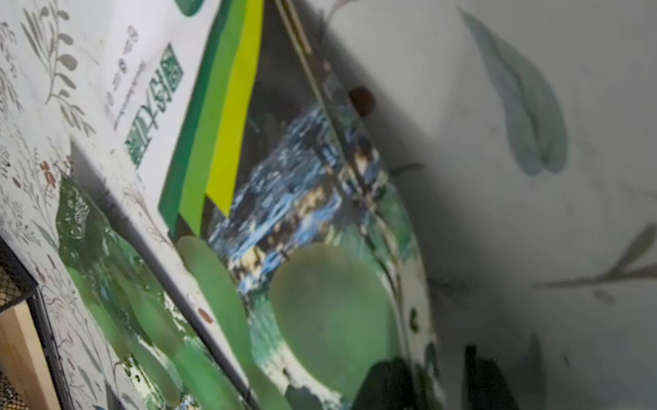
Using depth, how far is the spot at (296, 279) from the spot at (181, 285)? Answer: 9.7 centimeters
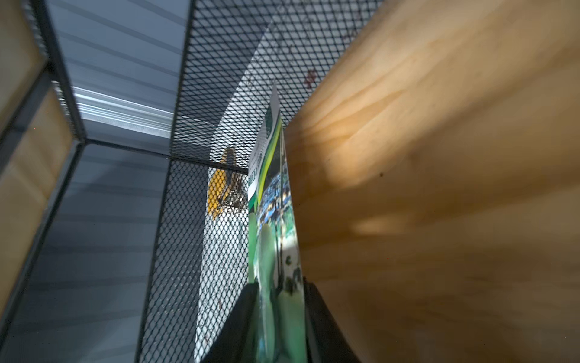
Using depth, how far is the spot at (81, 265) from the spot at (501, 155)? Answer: 56.3 centimeters
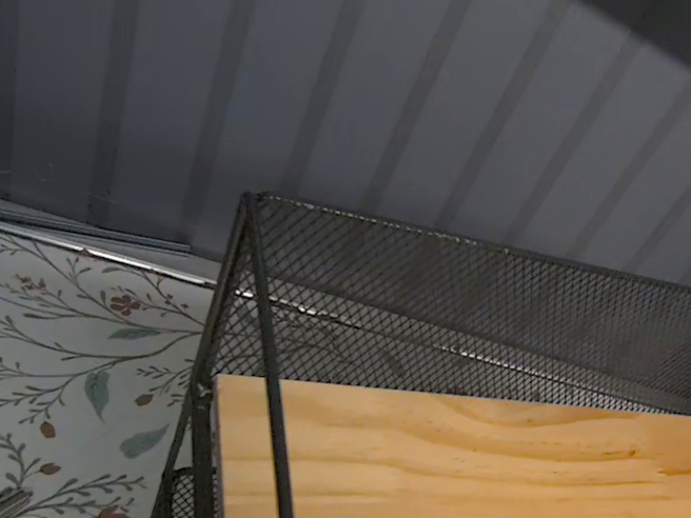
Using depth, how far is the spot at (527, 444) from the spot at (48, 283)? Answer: 33.2 centimeters
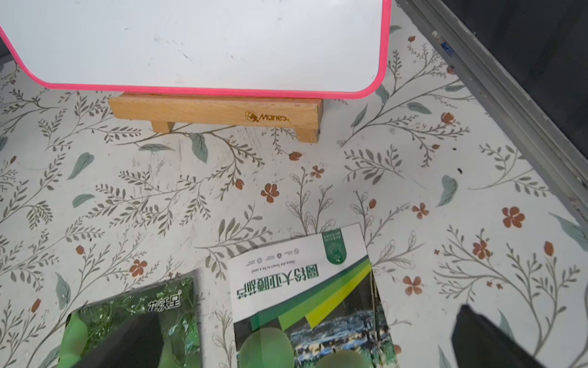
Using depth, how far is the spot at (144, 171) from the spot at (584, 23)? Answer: 41.1 centimeters
